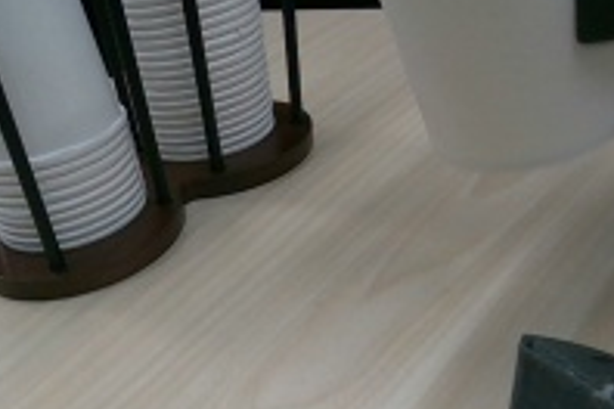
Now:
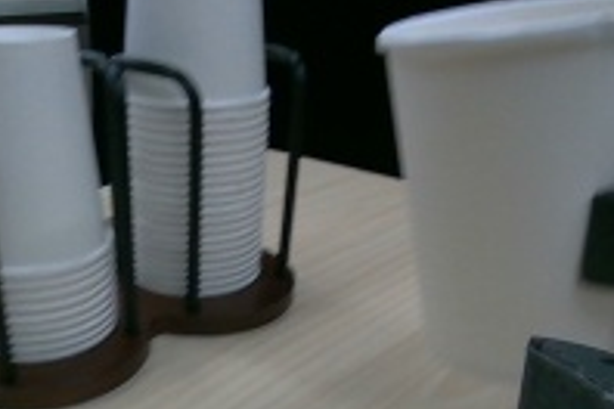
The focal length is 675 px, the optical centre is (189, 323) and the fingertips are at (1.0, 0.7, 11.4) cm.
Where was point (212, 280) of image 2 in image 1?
[231, 136]
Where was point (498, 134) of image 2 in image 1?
out of view
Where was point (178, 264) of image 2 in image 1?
[195, 128]
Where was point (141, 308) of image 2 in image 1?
[168, 177]
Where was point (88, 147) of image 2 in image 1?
[85, 19]
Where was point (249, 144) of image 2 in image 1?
out of view
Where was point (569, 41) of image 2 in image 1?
out of view
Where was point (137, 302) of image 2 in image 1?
[164, 172]
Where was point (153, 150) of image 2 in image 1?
[148, 13]
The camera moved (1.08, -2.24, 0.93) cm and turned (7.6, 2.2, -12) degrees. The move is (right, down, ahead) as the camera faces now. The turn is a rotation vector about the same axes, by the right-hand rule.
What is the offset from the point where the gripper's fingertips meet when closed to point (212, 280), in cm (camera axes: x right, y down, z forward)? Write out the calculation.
In image 1: (231, 136)
Lens distortion: small
Corrected for the turn = (231, 136) rotated by (-7.6, -2.2, 12) degrees = (232, 239)
Parallax in y = 239 - 280 = -41 px
Pixels from centre = 239 - 323 = -84 px
Depth = (focal length * move down - pixels from centre * move ahead) / parallax = (675 * (-2.24) - (-84) * 0.93) / (-41) = (-1512 - (-78.12)) / (-41) = -1433.88 / (-41) = 35.0 cm
Right of the camera = (x - centre x) * depth / focal length = (212 - 189) * 35.0 / 675 = 1.2 cm
Down from the camera = (y - centre y) * depth / focal length = (280 - 323) * 35.0 / 675 = -2.2 cm
From the fingertips = (right, down, depth) - fingertips = (1.2, -2.2, 35.0) - (1.0, 0.7, 11.4) = (0.2, -2.9, 23.6) cm
Would the fingertips close on that exact spot? no
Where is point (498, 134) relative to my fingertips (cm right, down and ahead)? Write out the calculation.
In image 1: out of view, so can't triangulate
Estimated depth: about 15.3 cm
Right of the camera = (x - centre x) * depth / focal length = (498 - 189) * 15.3 / 675 = 7.0 cm
Down from the camera = (y - centre y) * depth / focal length = (134 - 323) * 15.3 / 675 = -4.3 cm
From the fingertips = (right, down, depth) - fingertips = (7.0, -4.3, 15.3) - (1.0, 0.7, 11.4) = (6.0, -5.0, 3.9) cm
Would the fingertips close on that exact spot? no
